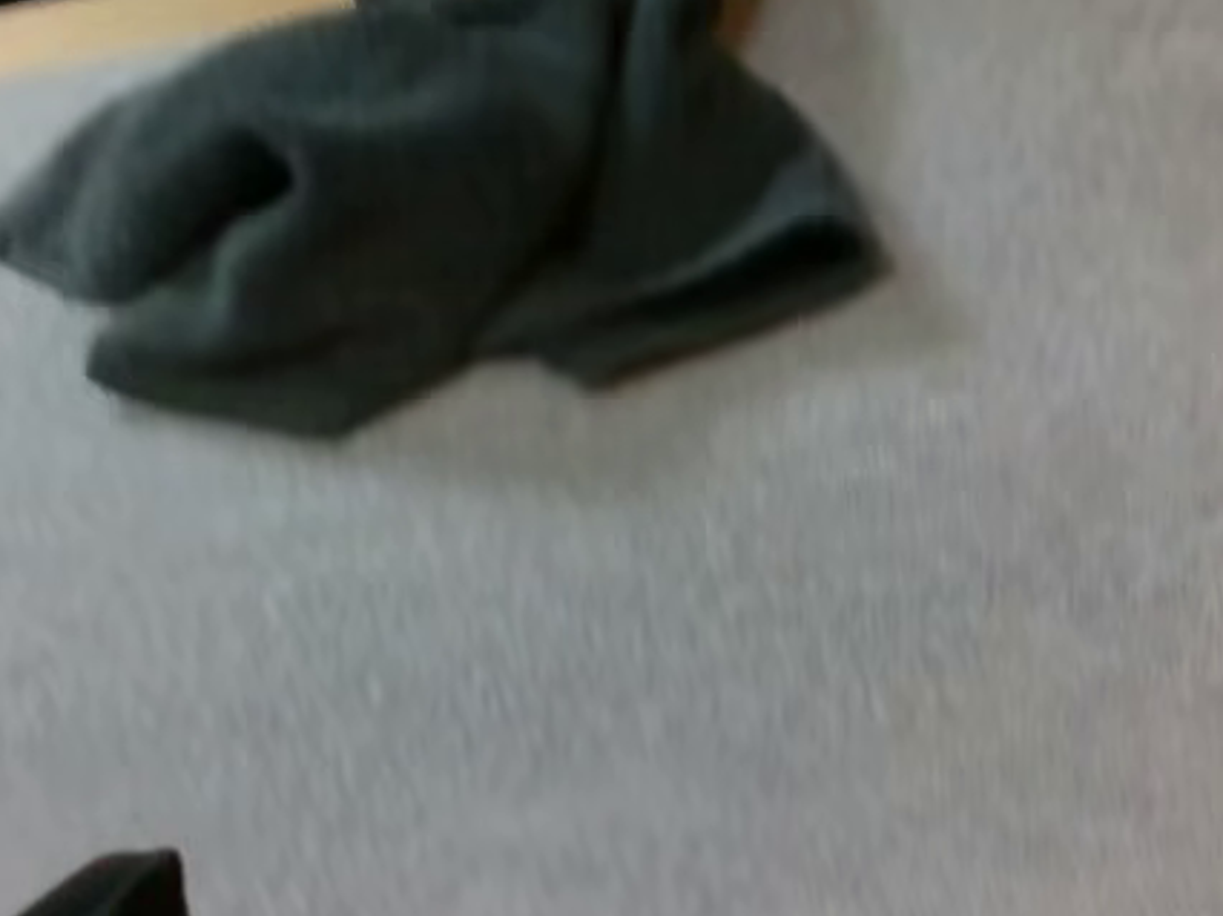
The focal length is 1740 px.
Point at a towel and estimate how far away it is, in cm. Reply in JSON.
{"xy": [515, 156], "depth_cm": 51.3}
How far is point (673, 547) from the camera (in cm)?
45.0
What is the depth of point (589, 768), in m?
0.41
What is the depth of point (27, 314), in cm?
58.0
